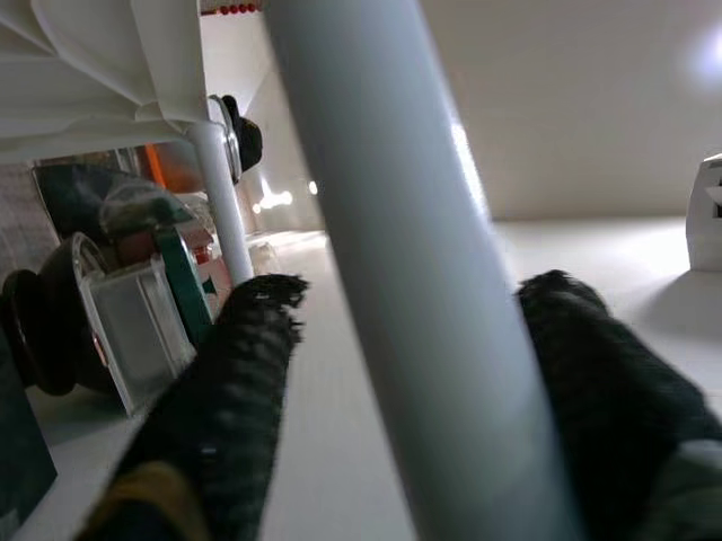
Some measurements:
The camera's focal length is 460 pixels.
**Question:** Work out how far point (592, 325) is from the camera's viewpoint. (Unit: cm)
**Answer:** 7.0cm

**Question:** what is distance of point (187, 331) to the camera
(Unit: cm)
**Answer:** 96.4cm

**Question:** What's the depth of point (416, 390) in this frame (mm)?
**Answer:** 68mm

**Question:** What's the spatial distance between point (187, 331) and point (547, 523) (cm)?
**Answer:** 98.6cm

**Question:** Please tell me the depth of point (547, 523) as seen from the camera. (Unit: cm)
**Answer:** 6.4cm

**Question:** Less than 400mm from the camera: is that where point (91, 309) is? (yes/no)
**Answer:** No

